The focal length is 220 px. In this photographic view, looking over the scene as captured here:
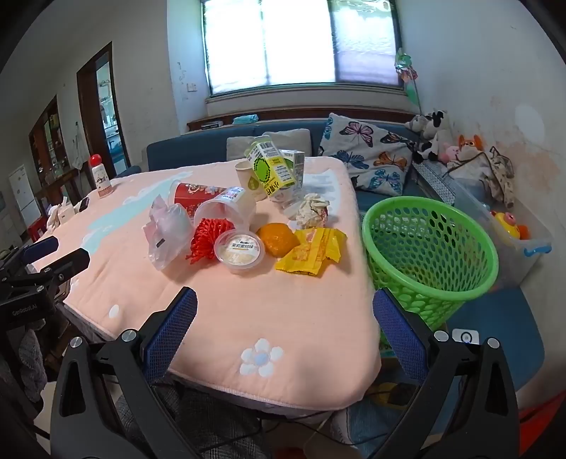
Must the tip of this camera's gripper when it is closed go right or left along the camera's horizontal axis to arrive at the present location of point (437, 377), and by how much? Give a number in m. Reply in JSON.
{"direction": "right", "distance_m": 0.045}

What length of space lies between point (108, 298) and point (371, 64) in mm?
2438

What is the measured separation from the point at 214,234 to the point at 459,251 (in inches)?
18.98

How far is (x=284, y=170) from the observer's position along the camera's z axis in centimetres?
39.3

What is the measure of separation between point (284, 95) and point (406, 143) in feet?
4.23

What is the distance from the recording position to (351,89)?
1.71 meters

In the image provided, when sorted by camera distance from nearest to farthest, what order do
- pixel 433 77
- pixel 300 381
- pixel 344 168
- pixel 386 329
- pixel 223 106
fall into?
pixel 386 329, pixel 300 381, pixel 344 168, pixel 433 77, pixel 223 106

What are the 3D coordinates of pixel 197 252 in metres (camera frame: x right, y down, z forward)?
(-0.127, 0.036, 0.299)

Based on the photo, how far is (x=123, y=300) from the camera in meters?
0.26

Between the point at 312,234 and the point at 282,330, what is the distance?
0.490ft

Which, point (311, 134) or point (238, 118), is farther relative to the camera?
point (238, 118)

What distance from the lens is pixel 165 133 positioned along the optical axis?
5.388ft

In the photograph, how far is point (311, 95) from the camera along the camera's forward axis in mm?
1808

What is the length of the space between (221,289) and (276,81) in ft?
7.31

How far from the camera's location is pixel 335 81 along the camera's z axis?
69.14 inches

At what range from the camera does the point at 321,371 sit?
180 millimetres

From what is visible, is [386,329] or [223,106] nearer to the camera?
[386,329]

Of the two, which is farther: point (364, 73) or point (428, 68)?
point (364, 73)

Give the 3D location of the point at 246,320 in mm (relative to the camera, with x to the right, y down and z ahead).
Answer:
(-45, 108, 237)

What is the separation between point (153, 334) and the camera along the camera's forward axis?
0.07 meters

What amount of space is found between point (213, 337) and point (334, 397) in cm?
14.7

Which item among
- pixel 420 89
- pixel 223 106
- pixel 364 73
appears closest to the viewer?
pixel 420 89

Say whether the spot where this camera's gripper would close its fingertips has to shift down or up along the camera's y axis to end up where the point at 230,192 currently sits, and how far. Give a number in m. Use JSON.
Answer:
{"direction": "up", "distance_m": 0.094}

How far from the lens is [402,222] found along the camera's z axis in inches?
17.01

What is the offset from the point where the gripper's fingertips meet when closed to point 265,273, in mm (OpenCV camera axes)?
(-29, 27, 171)

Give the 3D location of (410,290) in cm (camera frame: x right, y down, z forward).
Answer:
(17.1, 8.5, 25.5)

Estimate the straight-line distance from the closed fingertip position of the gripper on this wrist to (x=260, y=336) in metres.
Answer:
0.12
